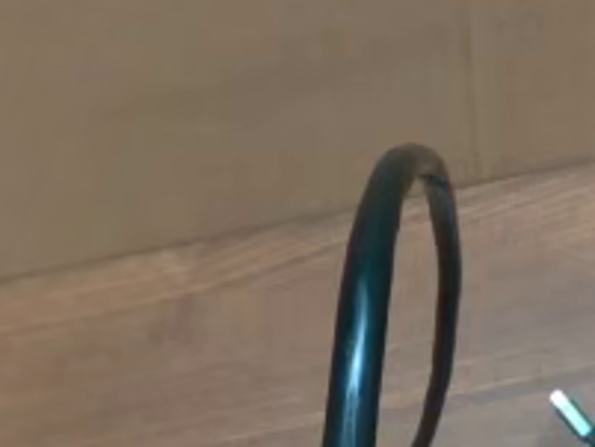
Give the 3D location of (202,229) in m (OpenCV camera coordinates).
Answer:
(-0.070, 0.004, 0.727)

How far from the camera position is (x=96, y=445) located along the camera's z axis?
25.56 inches

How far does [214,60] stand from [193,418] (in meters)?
0.23

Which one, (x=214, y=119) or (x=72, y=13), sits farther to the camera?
(x=214, y=119)

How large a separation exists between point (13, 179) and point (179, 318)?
150 millimetres

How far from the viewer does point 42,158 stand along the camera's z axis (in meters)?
0.66

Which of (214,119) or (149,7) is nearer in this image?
(149,7)

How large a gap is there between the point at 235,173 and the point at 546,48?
22.8cm

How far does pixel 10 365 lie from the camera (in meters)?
0.71

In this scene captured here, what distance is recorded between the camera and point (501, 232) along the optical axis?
2.228 ft

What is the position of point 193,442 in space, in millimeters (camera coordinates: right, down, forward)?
(-66, 143, 634)

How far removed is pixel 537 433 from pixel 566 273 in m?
0.12

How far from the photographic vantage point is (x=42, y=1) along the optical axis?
0.56 meters

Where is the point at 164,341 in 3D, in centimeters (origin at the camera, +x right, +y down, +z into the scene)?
(-9.3, 8.3, 68.8)

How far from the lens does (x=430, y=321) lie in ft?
2.12

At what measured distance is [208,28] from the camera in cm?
58.1

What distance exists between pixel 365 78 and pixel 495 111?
9.8cm

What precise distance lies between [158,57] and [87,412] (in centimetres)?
24.8

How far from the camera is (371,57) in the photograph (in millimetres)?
609

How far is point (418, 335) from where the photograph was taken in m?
0.64
